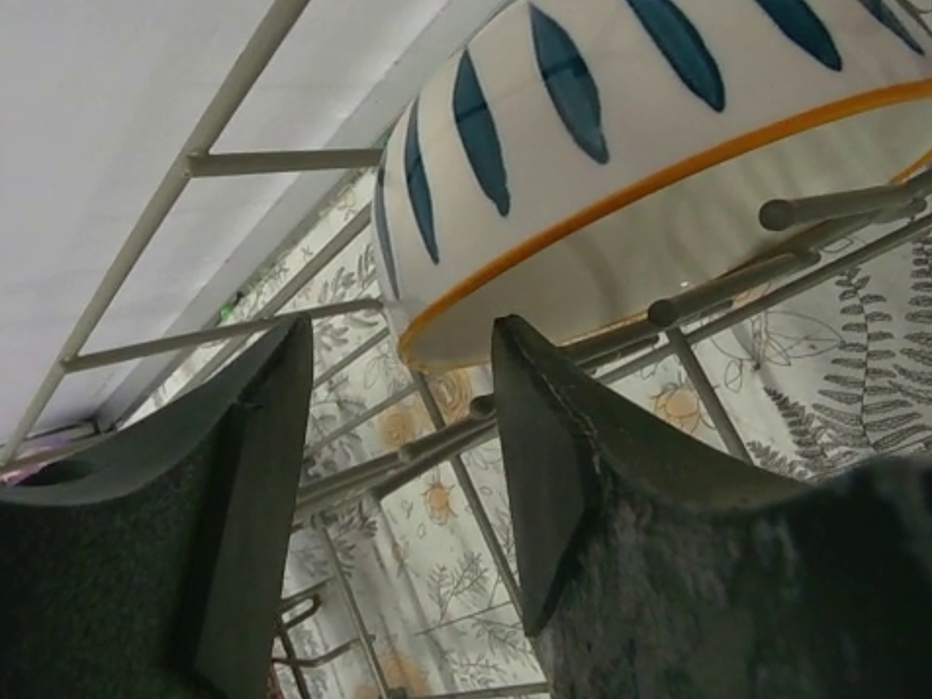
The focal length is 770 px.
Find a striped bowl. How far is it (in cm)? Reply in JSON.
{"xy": [580, 171], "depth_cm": 10.5}
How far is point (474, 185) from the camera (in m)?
0.12
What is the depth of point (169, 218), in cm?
42.1
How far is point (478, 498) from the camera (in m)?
0.32
